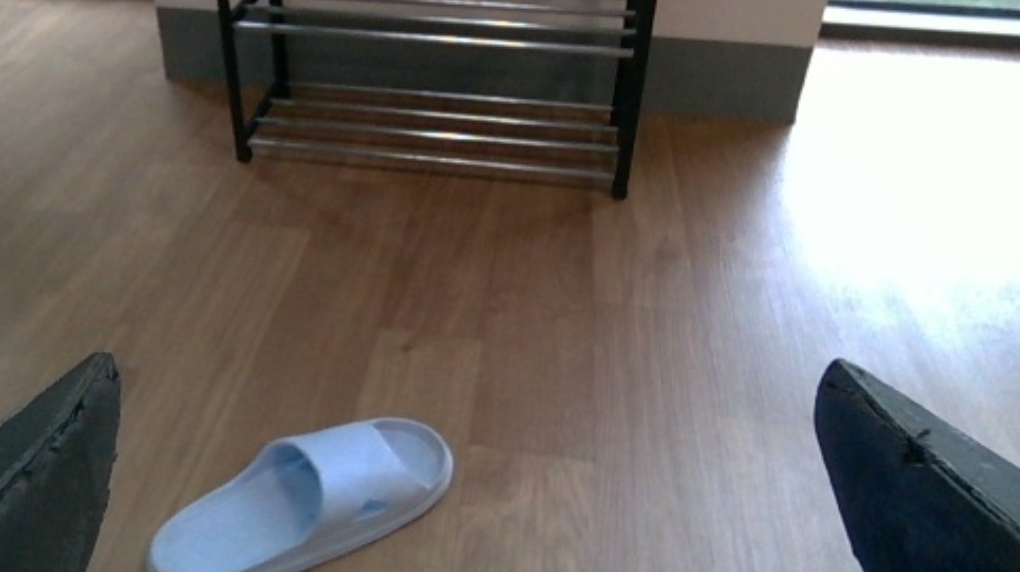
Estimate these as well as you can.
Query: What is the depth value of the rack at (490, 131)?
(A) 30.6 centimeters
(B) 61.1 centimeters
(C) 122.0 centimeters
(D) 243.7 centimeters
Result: C
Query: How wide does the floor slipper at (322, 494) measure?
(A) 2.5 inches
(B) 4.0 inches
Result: B
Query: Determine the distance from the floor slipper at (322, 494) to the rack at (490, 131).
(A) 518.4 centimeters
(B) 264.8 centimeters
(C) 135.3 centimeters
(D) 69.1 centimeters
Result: D
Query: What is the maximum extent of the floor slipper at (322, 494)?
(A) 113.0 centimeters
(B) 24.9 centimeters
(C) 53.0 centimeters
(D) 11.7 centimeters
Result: B
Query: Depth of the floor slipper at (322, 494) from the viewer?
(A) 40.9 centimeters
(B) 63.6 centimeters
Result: B
